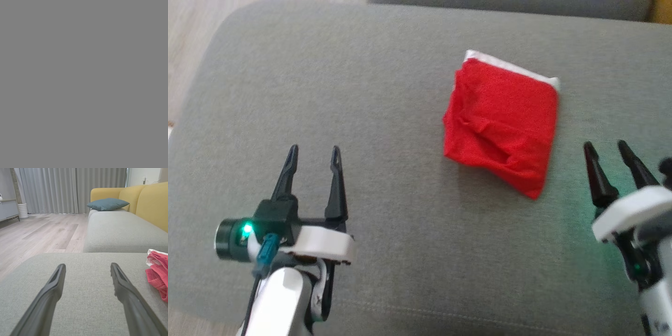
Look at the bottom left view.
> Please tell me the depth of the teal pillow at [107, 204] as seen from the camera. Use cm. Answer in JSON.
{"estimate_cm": 161.4}
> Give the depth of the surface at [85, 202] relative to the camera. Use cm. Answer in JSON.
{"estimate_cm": 357.6}
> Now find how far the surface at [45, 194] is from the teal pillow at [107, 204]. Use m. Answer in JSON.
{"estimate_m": 2.681}
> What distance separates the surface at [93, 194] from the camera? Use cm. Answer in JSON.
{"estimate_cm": 265.3}
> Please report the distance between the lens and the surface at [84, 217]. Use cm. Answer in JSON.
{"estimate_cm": 299.6}
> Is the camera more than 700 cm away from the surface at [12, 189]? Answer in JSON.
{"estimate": false}
